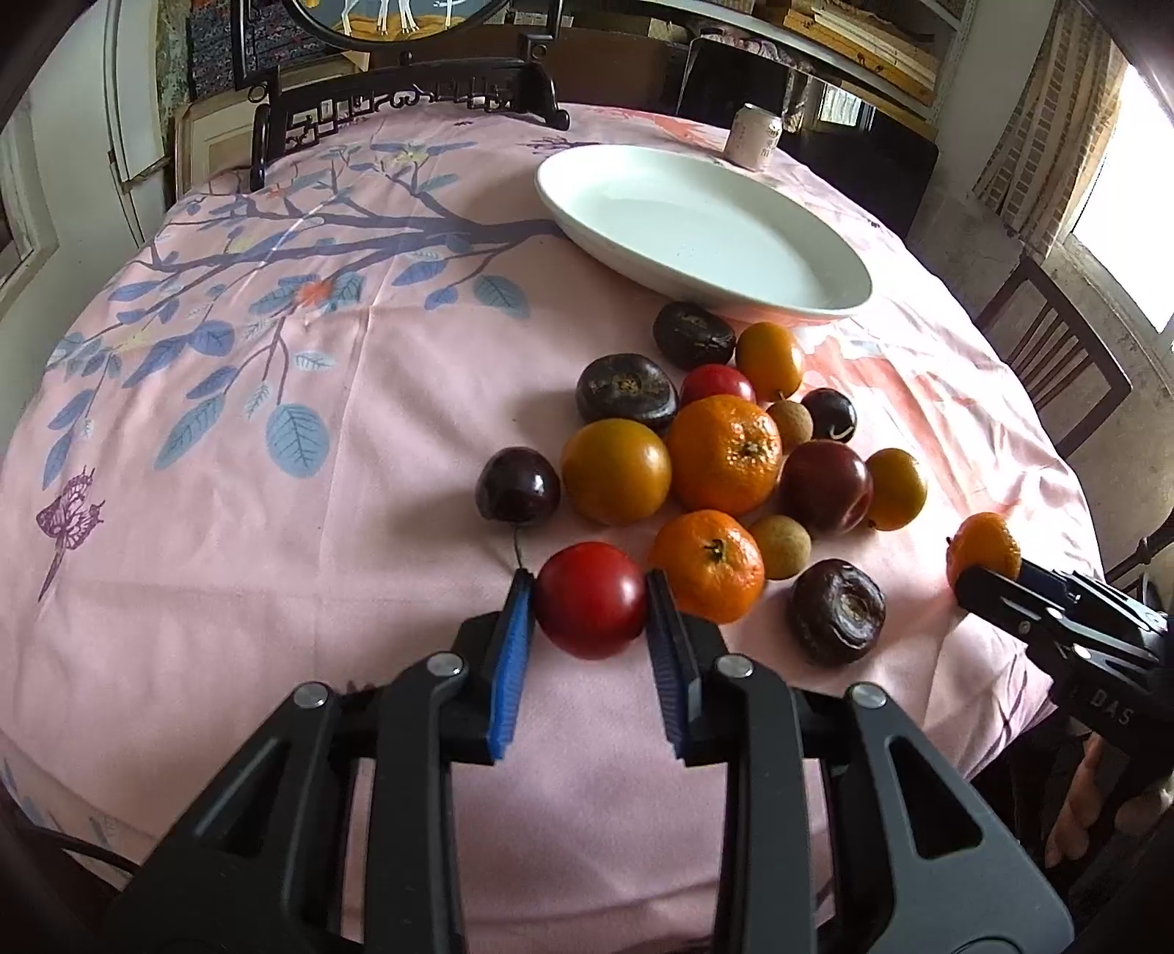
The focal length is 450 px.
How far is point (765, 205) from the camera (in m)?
0.34
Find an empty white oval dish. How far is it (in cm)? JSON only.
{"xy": [705, 228], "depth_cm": 30.7}
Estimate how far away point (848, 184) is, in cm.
138.8
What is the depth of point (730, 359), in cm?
21.1
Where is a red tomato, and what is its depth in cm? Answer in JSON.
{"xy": [591, 600], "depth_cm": 10.7}
